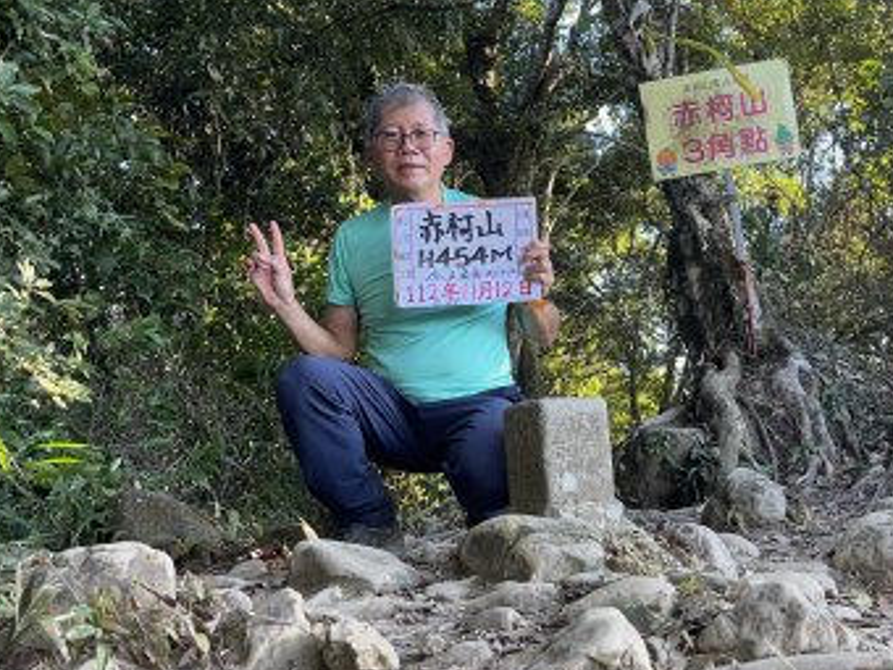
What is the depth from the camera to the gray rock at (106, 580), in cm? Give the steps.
Opposite edges: (16, 583), (176, 570)
Actual size parallel to the image plane ≈ 31.0 cm
Size in pixels = √((176 − 16)² + (583 − 570)²) = 161 px
Focal length ≈ 1250 px
Depth = focal length × actual size ÷ size in pixels = 1250 × 31.0 ÷ 161 = 240.7 cm
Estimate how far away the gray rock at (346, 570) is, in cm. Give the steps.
Opposite edges: (288, 572), (419, 573)
Actual size parallel to the image plane ≈ 30.5 cm
Size in pixels = √((419 − 288)² + (573 − 572)²) = 131 px
Depth = focal length × actual size ÷ size in pixels = 1250 × 30.5 ÷ 131 = 291.0 cm
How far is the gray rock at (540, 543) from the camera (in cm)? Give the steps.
Opposite edges: (458, 547), (604, 547)
Actual size parallel to the image plane ≈ 33.6 cm
Size in pixels = 604 − 458 = 146 px
Depth = focal length × actual size ÷ size in pixels = 1250 × 33.6 ÷ 146 = 287.7 cm
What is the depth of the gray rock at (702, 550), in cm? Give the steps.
Opposite edges: (667, 526), (739, 575)
Actual size parallel to the image plane ≈ 21.1 cm
Size in pixels = √((739 − 667)² + (575 − 526)²) = 87 px
Depth = focal length × actual size ÷ size in pixels = 1250 × 21.1 ÷ 87 = 303.2 cm
